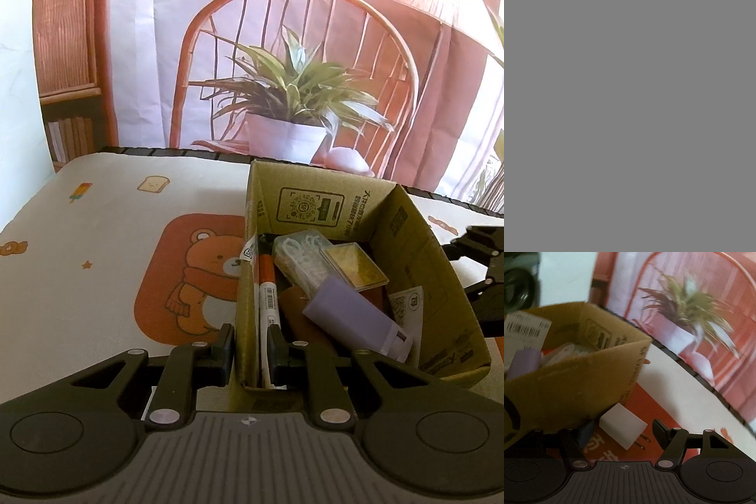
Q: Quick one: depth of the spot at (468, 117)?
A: 37.4 centimeters
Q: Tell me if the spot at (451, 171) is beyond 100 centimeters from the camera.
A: no
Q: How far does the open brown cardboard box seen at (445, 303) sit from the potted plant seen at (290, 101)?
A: 39.4 centimeters
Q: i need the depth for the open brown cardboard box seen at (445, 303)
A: 17.1 centimeters
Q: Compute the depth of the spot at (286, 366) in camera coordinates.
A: 9.0 centimeters
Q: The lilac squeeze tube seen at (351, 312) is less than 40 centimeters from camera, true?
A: yes
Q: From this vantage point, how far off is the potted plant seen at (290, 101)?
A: 43.1 centimeters
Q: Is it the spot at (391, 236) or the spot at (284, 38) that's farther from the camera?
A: the spot at (284, 38)
